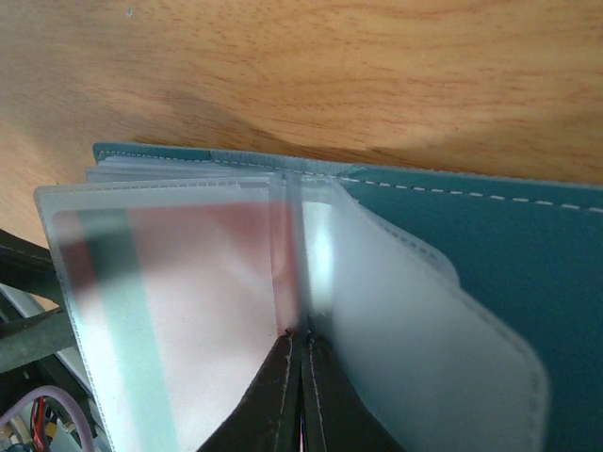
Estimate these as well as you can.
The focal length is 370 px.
The distance from the camera to the surface at [257, 126] comes out to 86 mm.
Comparing how far the surface at [167, 323] and the surface at [425, 162] are from the camera, the nearer is the surface at [425, 162].
In this photo, of the surface at [294, 245] and the surface at [462, 190], the one closer to the camera is the surface at [462, 190].
The distance of the surface at [75, 201] from the surface at [266, 124] is about 52 mm.
